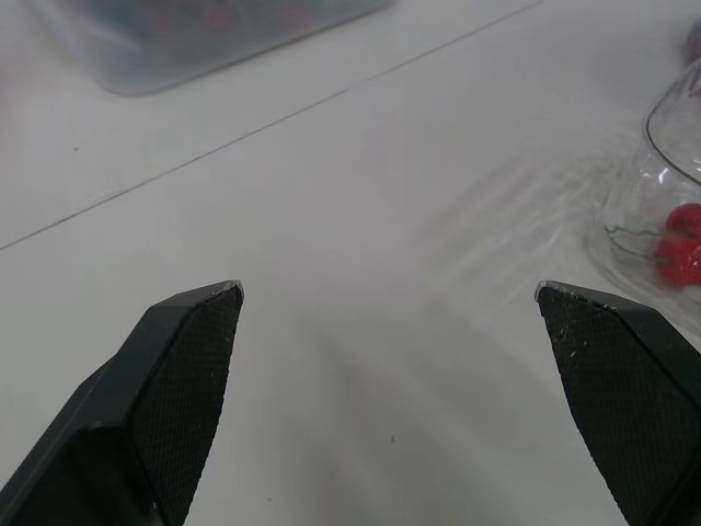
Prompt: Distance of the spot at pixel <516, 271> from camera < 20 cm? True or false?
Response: false

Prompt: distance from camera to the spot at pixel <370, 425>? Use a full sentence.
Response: Seen from the camera, the spot at pixel <370, 425> lies at a depth of 17.3 cm.

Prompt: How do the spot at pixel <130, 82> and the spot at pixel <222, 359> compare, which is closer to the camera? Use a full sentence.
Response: Comparing the spot at pixel <130, 82> and the spot at pixel <222, 359>, the smaller distance from the camera belongs to the spot at pixel <222, 359>.

